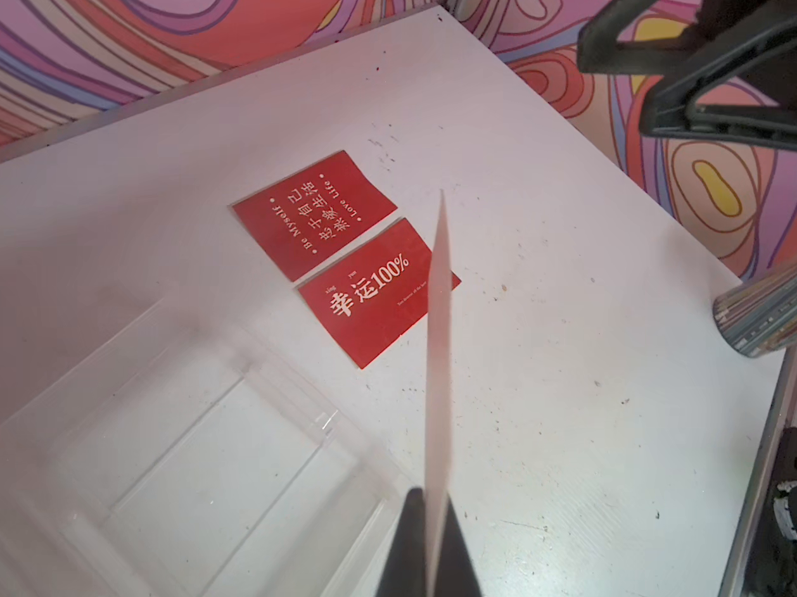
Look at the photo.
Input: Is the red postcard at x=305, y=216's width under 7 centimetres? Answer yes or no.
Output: no
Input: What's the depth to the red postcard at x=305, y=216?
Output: 44.3 centimetres
